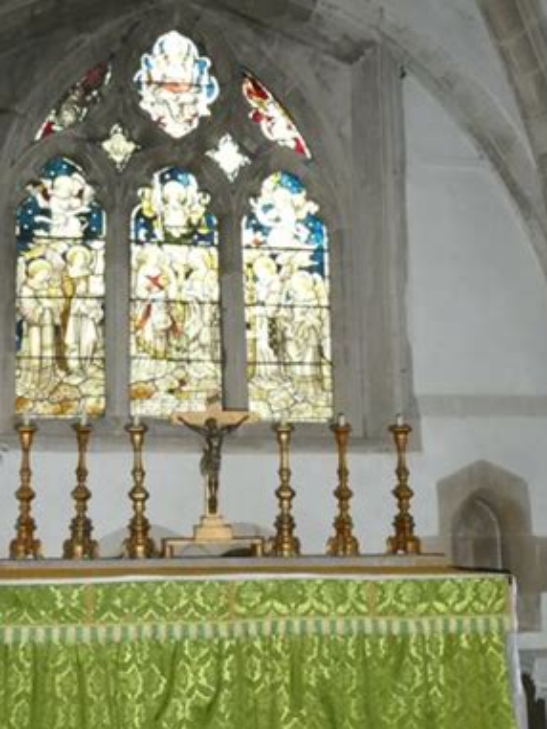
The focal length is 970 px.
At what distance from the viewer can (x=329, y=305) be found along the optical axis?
6969 millimetres

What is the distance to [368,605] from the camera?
4.34 metres

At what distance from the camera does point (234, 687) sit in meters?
4.21

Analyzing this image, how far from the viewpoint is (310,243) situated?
708cm

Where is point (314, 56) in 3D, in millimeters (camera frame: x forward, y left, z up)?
(7387, -300, 2287)

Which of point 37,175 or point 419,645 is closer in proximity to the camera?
point 419,645

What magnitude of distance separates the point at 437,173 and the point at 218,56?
189 centimetres

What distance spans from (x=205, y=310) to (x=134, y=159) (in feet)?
3.95

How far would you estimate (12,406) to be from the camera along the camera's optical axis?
6.29 meters

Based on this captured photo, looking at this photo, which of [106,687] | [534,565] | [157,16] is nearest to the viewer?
[106,687]

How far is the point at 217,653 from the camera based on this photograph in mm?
4237

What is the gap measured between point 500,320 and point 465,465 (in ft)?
3.39

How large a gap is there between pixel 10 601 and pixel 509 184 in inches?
168

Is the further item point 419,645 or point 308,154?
point 308,154

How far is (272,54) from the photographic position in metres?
7.32

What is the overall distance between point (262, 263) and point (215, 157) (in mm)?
863

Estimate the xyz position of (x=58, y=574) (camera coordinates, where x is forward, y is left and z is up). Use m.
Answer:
(4.23, 0.96, -0.94)

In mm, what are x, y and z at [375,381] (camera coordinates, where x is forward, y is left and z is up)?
(6544, -683, -119)

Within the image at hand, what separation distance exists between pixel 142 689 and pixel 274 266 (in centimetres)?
356

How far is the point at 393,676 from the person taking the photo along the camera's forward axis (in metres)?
4.31

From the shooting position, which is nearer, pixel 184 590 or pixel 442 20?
pixel 184 590

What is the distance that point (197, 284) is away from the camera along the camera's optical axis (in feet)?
22.4

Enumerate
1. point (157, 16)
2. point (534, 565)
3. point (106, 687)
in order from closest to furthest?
point (106, 687) < point (534, 565) < point (157, 16)
